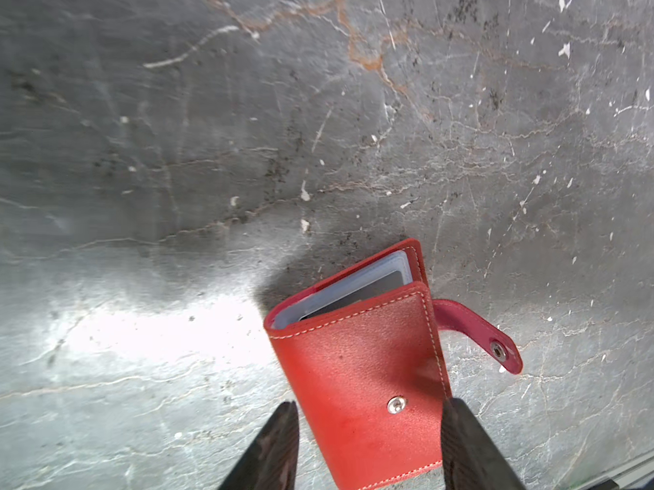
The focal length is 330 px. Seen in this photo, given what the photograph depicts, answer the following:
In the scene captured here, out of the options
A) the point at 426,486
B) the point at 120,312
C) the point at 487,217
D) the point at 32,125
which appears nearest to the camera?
the point at 32,125

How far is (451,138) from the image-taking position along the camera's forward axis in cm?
16.4

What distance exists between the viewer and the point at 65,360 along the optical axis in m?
0.130

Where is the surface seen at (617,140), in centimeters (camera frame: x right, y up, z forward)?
(22.1, 7.5, 22.0)

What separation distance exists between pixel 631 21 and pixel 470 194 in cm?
17.0

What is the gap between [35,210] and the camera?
0.116m

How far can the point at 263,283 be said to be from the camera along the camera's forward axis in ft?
0.481

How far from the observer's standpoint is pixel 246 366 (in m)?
0.154

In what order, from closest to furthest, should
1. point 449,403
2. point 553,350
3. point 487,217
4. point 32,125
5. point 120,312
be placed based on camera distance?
point 449,403
point 32,125
point 120,312
point 487,217
point 553,350

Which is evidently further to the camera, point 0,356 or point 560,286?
point 560,286

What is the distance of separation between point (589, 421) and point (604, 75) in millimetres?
321

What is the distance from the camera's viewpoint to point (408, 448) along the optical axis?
0.155 metres

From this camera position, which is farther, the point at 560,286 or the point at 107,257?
the point at 560,286

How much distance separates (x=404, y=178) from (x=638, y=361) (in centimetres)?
39.3

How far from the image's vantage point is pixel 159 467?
5.98 inches

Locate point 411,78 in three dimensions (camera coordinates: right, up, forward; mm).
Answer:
(40, 73, 148)

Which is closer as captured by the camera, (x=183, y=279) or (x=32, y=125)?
(x=32, y=125)

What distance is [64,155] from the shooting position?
4.49 inches

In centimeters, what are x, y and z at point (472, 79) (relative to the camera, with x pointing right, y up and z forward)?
(7.6, 8.1, 16.0)

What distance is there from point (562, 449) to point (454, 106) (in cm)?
34.4

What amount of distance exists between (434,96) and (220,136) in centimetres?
10.0

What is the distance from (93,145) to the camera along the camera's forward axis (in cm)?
11.6

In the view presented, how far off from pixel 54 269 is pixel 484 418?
0.266m
